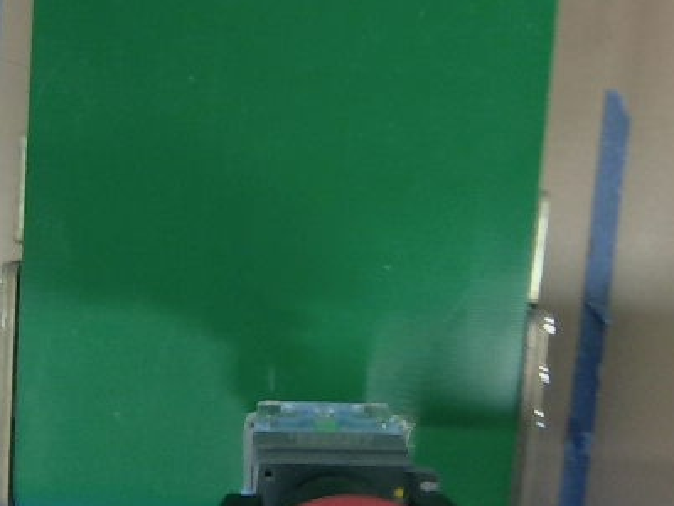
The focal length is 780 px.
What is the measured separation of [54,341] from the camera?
9.00 inches

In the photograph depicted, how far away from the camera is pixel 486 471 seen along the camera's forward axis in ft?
0.77

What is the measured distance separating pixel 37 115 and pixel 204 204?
0.182 feet

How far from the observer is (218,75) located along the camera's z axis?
0.731 ft

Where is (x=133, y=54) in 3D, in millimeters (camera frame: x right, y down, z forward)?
(-58, -57, 222)

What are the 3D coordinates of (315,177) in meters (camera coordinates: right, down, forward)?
(-0.006, -0.022, 0.226)

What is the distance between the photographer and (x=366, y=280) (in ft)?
0.75

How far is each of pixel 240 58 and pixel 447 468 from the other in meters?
0.13

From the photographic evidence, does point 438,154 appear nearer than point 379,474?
No

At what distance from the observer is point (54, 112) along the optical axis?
223 mm

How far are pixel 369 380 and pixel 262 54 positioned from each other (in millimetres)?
99

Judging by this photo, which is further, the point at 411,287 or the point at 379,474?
the point at 411,287

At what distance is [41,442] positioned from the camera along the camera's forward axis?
0.23m

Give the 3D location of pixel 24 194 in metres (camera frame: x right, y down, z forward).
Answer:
(-0.092, -0.017, 0.225)

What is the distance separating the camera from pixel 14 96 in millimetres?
292

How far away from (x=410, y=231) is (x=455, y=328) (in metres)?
0.03

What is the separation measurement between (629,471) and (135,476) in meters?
0.19

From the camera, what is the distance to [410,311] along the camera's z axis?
22.9cm

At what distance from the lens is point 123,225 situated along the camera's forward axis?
0.23 metres

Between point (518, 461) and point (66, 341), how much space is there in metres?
0.14

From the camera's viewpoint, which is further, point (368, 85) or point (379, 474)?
point (368, 85)
